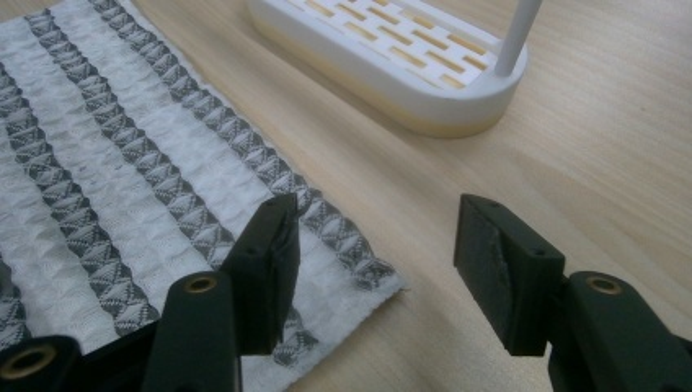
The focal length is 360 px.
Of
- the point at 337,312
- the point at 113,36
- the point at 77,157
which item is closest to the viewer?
the point at 337,312

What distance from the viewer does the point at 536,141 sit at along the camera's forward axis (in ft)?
0.526

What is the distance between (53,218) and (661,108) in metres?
0.276

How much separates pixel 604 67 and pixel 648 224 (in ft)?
0.296

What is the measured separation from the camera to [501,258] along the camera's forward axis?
0.078 m

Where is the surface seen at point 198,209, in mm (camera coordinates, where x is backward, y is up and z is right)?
(-144, -5, -60)

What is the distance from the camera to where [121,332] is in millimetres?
120

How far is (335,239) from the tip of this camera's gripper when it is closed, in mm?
24

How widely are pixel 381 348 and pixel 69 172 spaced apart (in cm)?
15.3

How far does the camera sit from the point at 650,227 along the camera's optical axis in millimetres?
137

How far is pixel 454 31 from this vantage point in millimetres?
180

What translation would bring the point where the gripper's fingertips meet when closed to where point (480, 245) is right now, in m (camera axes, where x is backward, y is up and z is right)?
(0.025, -0.004, 0.025)

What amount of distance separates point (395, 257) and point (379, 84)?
77mm

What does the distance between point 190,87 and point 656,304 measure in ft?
0.715

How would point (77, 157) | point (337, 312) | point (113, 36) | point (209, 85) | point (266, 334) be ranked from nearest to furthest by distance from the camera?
point (266, 334)
point (337, 312)
point (77, 157)
point (209, 85)
point (113, 36)

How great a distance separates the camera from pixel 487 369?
0.377 ft

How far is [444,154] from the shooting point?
159 millimetres

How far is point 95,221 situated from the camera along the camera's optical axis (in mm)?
143

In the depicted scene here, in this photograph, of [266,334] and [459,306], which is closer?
[266,334]

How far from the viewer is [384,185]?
5.97 inches

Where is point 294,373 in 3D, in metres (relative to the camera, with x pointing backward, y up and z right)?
(-0.112, -0.056, -0.016)

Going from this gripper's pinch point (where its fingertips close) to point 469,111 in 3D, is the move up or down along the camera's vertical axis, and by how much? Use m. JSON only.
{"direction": "up", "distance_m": 0.044}

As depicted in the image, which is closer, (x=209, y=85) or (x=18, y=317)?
(x=18, y=317)

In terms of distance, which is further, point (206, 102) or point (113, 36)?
point (113, 36)

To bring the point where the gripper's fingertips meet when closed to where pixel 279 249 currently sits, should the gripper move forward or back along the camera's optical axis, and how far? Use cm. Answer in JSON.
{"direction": "back", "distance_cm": 3.6}

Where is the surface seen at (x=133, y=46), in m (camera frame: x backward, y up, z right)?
(-0.199, 0.086, -0.120)

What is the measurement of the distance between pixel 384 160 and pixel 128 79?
0.143m
